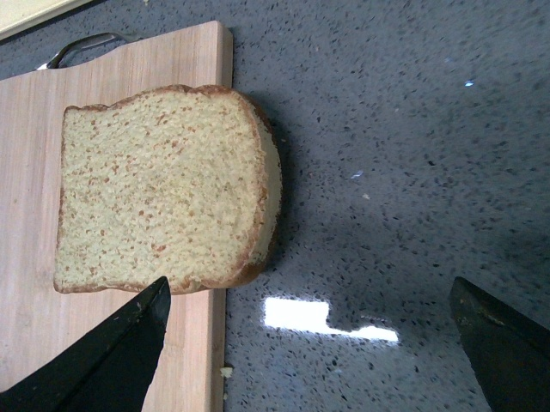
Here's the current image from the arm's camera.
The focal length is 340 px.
**Is the spot at (101,235) further away from the camera than the spot at (500,68)? Return a boolean.**
true

**For this image, determine the depth of the spot at (238,396). Roughly is fine.**
182 mm

**How far is the spot at (360,349) from where the picture was taken? Roughly is fine.**
159 mm

**In this image, which is closer: the spot at (91,46) or the spot at (266,93)?**
the spot at (266,93)

**For this image, is the spot at (253,27) less than 90 mm away from the camera? Return a boolean.**
false

